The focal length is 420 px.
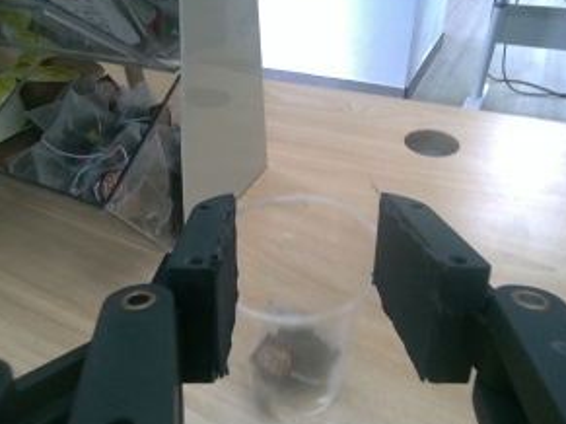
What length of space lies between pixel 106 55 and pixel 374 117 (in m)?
0.284

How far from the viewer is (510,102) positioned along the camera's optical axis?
1797 mm

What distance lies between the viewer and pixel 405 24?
64.48 inches

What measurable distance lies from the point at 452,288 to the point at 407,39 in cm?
179.8

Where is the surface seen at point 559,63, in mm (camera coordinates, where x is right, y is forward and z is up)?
(1330, 2044, 718)

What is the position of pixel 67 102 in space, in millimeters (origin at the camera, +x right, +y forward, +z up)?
(-157, 300, 80)

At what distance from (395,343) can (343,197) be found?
0.446 ft

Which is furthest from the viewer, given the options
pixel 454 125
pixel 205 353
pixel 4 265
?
pixel 454 125

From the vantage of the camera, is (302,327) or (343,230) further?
(343,230)

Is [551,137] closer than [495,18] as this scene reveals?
Yes

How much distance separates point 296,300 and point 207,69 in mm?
153

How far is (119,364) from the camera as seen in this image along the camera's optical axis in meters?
0.055

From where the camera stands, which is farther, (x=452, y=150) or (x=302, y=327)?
(x=452, y=150)

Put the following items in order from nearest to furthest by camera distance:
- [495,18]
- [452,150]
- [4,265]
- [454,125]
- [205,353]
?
[205,353] < [4,265] < [452,150] < [454,125] < [495,18]

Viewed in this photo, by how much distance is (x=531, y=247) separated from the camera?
29.3 cm

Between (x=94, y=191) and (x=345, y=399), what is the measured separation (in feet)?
0.615

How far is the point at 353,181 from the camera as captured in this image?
1.181ft

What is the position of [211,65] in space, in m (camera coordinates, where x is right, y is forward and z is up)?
(-0.045, 0.263, 0.093)

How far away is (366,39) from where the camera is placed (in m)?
1.722

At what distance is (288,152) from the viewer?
40.1cm

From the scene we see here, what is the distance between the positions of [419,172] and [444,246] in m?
0.305

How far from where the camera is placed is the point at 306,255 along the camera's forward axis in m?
0.254

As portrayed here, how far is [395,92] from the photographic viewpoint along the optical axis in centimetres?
180.3
